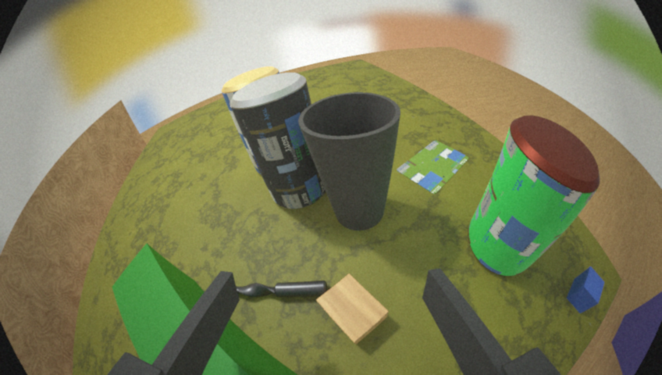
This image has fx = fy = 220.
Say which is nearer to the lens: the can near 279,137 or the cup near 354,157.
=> cup
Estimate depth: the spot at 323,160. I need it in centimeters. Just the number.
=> 13.8
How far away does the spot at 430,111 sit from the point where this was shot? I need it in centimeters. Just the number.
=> 33.1
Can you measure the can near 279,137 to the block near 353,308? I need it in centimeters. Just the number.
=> 13.3
